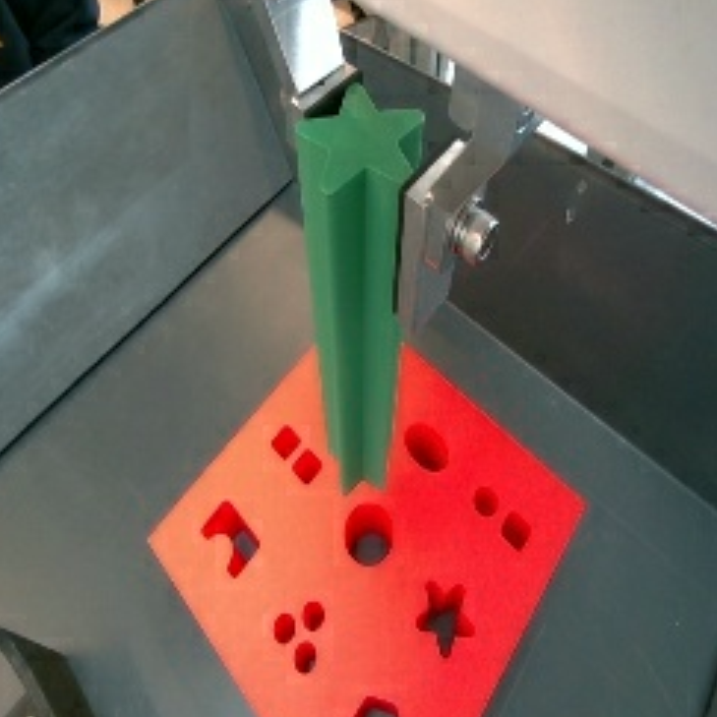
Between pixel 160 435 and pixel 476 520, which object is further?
pixel 160 435

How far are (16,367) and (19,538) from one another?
0.12m

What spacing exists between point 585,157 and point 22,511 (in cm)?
51.8

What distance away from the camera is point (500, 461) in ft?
1.16

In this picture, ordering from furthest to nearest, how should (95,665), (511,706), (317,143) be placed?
(95,665) → (511,706) → (317,143)

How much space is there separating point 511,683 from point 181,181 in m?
0.48

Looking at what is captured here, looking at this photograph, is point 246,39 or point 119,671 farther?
point 246,39

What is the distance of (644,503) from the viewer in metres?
0.39

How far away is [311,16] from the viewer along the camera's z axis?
0.403 feet

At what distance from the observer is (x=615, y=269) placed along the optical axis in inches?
13.94

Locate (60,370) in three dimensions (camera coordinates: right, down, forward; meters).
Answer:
(-0.300, 0.009, 0.454)

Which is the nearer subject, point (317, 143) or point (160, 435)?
point (317, 143)

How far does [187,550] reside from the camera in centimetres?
33.4

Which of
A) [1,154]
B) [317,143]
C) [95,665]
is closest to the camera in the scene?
[317,143]

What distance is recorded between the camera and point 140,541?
0.39 metres

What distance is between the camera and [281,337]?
18.77 inches

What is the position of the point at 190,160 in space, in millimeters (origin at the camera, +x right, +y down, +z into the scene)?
(-189, -167, 511)

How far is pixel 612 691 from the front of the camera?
32.7cm

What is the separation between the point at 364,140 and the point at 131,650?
35.8 centimetres

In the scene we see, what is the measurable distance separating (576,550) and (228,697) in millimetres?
282

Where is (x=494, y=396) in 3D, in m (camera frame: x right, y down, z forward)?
(0.127, 0.027, 0.435)

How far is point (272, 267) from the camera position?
52.1 cm

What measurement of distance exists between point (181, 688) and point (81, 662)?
83 millimetres
